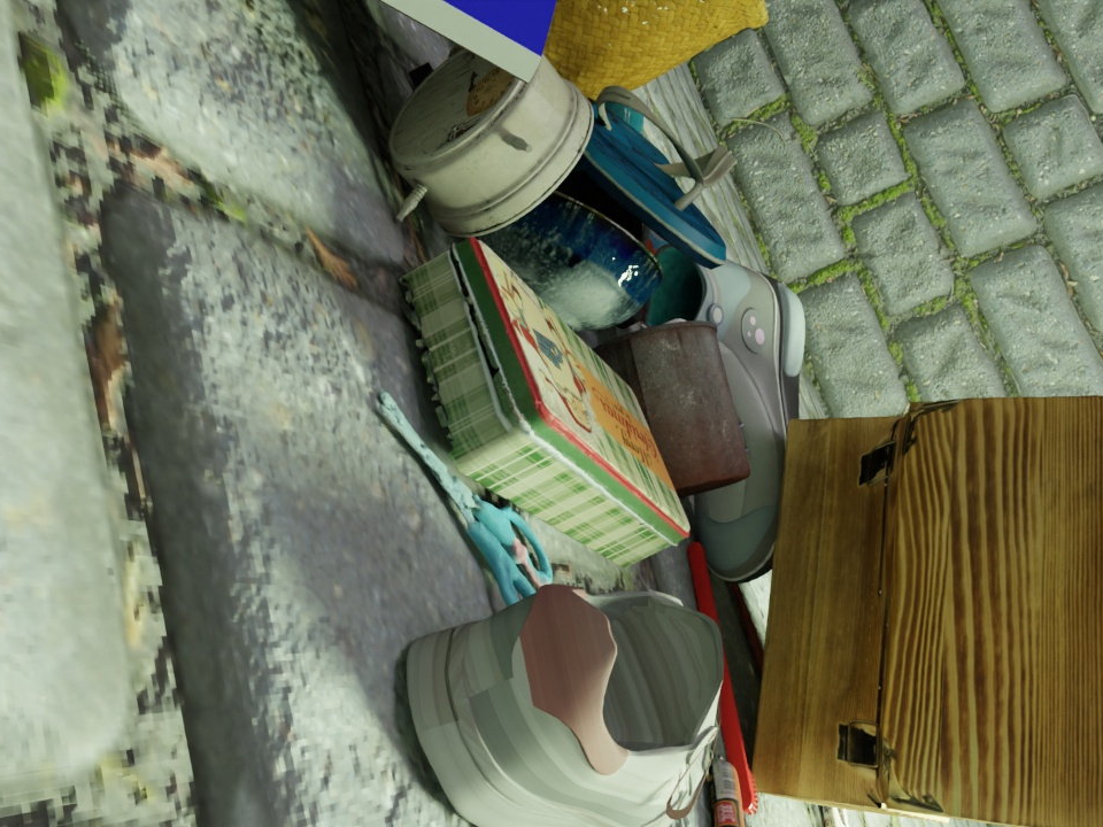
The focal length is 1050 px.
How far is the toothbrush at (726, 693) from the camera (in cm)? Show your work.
Edge pixels: (690, 542), (750, 815)
Physical span parallel to the image plane ~ 19.7 cm
Apparent span = sqrt((750 - 690)**2 + (815 - 542)**2) = 280 px
Depth = focal length * physical span / apparent span = 1050 * 19.7 / 280 = 73.9 cm
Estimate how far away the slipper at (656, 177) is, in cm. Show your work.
Edge pixels: (582, 160), (726, 247)
Physical span parallel to the image plane ~ 11.6 cm
Apparent span = sqrt((726 - 582)**2 + (247 - 160)**2) = 168 px
Depth = focal length * physical span / apparent span = 1050 * 11.6 / 168 = 72.5 cm
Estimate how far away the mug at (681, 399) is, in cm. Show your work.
Edge pixels: (650, 326), (695, 494)
Physical span parallel to the image plane ~ 11.8 cm
Apparent span = sqrt((695 - 650)**2 + (494 - 326)**2) = 174 px
Depth = focal length * physical span / apparent span = 1050 * 11.8 / 174 = 71.2 cm
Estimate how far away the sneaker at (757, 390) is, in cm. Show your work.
Edge pixels: (743, 265), (715, 574)
Physical span parallel to the image plane ~ 23.9 cm
Apparent span = sqrt((743 - 715)**2 + (574 - 265)**2) = 310 px
Depth = focal length * physical span / apparent span = 1050 * 23.9 / 310 = 81.0 cm
